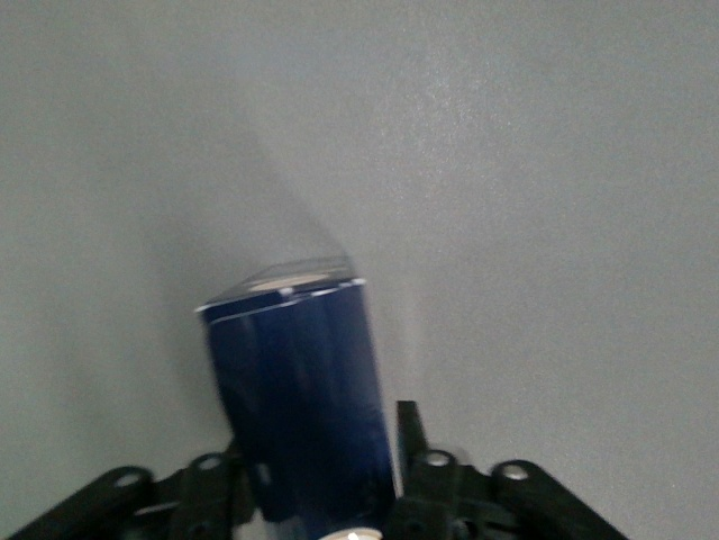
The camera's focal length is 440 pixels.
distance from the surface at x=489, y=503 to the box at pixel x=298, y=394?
5.4 centimeters.
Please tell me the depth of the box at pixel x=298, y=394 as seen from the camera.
11.4 centimeters.
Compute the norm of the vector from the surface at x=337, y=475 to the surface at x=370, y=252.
10.5 centimeters.
